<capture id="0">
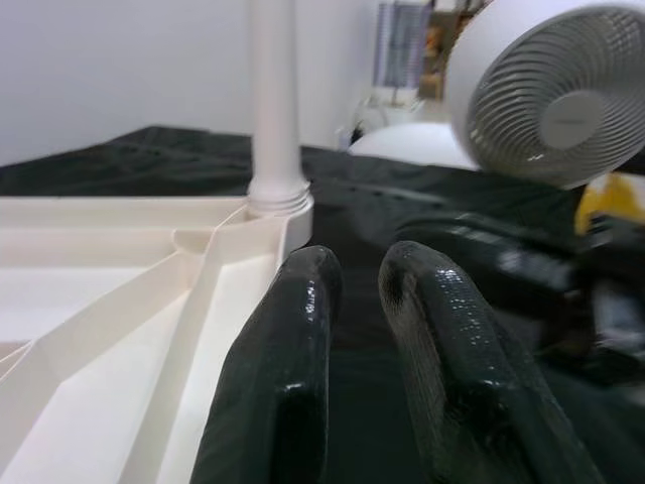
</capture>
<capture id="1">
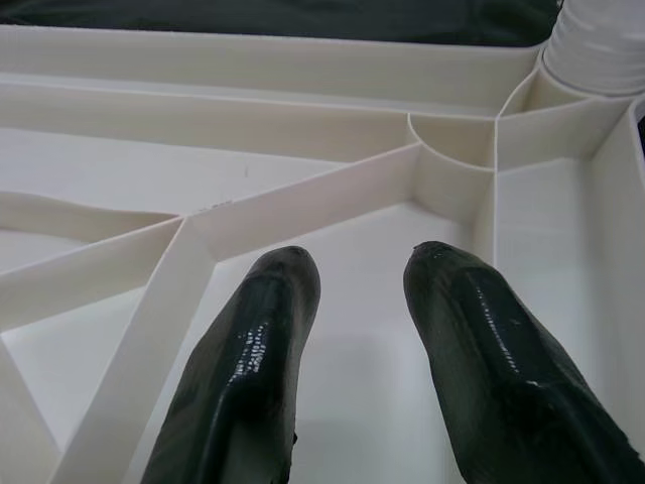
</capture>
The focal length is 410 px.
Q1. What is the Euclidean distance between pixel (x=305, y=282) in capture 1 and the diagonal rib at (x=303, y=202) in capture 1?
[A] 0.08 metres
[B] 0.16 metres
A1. A

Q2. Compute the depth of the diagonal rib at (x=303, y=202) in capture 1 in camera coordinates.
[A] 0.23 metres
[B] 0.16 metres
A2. B

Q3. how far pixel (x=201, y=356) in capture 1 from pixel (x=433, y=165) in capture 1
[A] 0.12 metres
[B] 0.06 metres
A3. A

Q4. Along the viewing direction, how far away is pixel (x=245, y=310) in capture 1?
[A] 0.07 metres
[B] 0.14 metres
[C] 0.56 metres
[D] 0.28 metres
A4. A

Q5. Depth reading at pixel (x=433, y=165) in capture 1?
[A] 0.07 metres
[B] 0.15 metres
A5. B

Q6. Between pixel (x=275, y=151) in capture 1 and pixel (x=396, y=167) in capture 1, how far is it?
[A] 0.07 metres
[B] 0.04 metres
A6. A

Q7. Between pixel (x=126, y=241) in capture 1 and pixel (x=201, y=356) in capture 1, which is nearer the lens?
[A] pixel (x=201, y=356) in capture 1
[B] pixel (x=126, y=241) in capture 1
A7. A

